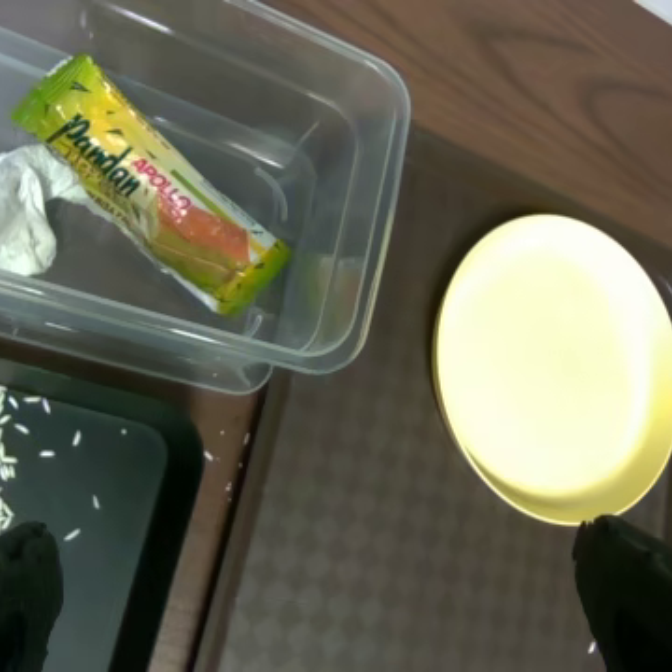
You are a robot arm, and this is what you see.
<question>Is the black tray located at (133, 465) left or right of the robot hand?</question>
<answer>Left.</answer>
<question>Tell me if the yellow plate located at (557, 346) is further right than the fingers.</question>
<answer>Yes.</answer>
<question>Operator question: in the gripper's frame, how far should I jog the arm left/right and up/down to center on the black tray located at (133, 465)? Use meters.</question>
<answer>0.09 m left / 0.11 m down.</answer>
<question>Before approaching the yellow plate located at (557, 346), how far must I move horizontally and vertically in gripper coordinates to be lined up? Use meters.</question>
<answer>0.15 m right / 0.10 m down.</answer>
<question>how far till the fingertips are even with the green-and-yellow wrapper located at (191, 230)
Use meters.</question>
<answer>0.22 m.</answer>
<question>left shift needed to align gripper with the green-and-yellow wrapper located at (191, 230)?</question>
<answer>Yes.</answer>
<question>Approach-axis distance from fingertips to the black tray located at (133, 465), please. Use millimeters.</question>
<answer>160 mm.</answer>
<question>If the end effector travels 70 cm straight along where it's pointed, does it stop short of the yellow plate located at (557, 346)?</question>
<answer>No.</answer>
